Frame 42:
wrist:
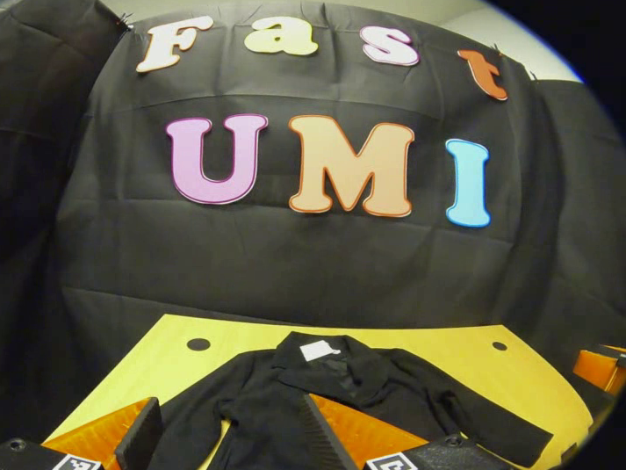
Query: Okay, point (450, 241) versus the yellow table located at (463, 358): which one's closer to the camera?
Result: The yellow table located at (463, 358).
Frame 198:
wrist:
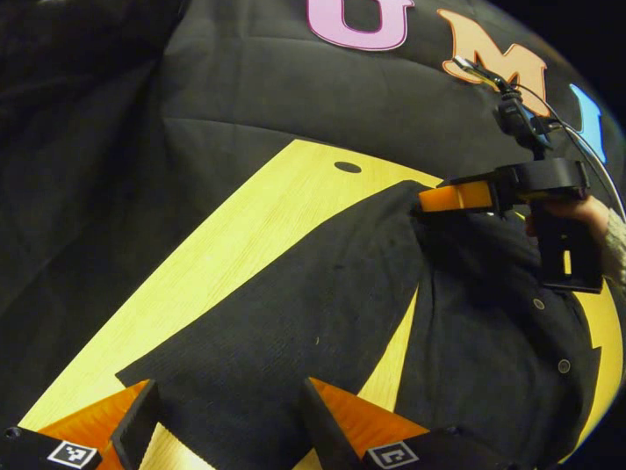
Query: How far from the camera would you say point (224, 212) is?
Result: 311 mm.
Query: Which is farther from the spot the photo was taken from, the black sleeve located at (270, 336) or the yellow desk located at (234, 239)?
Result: The yellow desk.
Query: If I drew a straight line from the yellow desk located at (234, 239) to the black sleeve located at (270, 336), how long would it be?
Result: 130 mm.
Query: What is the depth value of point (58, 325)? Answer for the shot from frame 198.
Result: 342 mm.
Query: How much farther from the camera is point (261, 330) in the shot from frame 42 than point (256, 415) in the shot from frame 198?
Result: 498 mm.
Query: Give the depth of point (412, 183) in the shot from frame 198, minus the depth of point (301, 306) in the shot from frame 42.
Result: -356 mm.
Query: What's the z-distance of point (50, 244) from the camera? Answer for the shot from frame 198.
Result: 335 mm.
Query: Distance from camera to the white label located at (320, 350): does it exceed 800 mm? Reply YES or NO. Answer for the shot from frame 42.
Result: NO.
